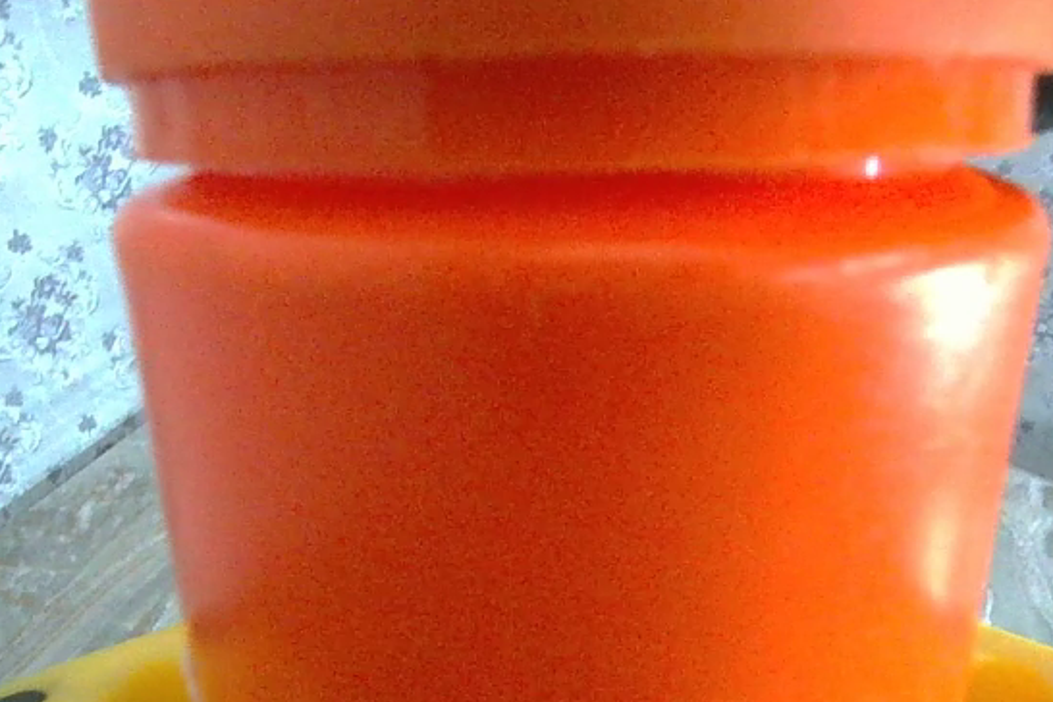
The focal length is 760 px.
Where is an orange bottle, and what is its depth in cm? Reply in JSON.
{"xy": [581, 294], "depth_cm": 4.3}
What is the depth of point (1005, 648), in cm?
7.1
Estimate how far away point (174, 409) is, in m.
0.051
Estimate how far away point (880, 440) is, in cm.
4.8
